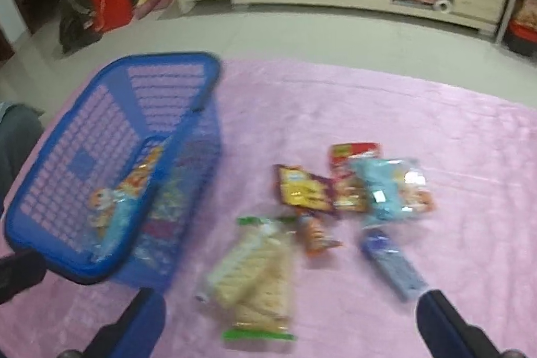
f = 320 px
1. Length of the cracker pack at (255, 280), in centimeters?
~11.2cm.
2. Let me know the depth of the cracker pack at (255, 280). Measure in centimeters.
~27.0cm.
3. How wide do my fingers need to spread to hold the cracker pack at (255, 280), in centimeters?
~7.7cm.
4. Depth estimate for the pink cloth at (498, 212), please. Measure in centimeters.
~29.2cm.
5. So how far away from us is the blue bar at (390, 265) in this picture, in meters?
~0.276m.
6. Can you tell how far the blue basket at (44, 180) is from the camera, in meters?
~0.260m.
